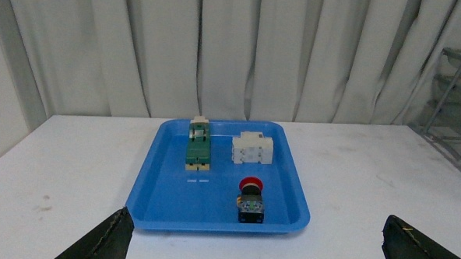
How much left-right adjustment before the fingers are lined up with the blue tray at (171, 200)? left by 94 millimeters
Report the distance the button lies ahead of the fingertips along the gripper's heading. 279 millimeters
Tell me the distance from the camera to the blue tray. 501 millimeters
